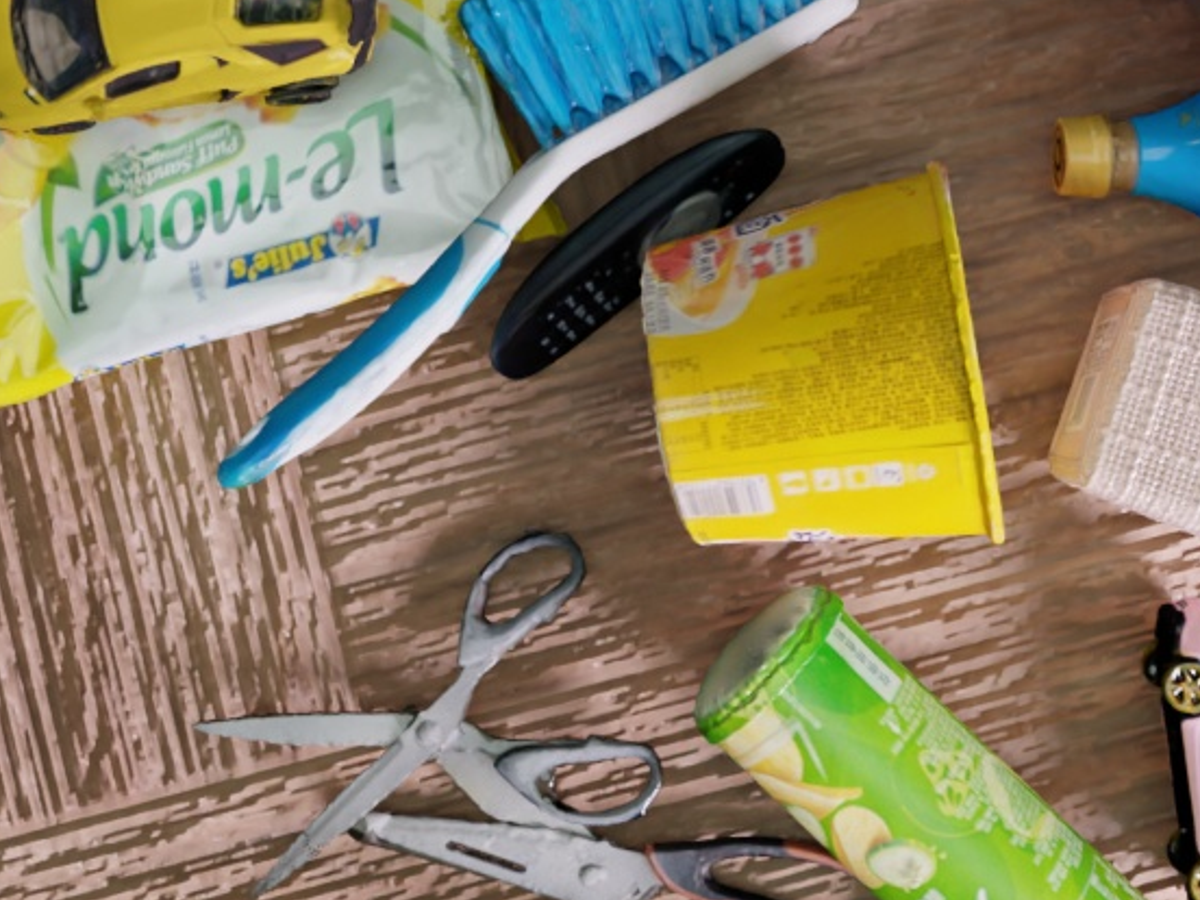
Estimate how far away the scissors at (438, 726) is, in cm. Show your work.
Edges: (252, 894), (651, 746)
Physical size across the line of sight ≈ 15.9 cm
Size in pixels = √((651 − 252)² + (894 − 746)²) = 426 px
Focal length ≈ 1990 px
Distance = focal length × physical size / size in pixels = 1990 × 15.9 / 426 = 74.3 cm
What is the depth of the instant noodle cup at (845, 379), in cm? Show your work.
Edges: (933, 165), (931, 538)
Physical size across the line of sight ≈ 13.2 cm
Size in pixels = √((933 − 931)² + (538 − 165)²) = 373 px
Distance = focal length × physical size / size in pixels = 1990 × 13.2 / 373 = 70.4 cm
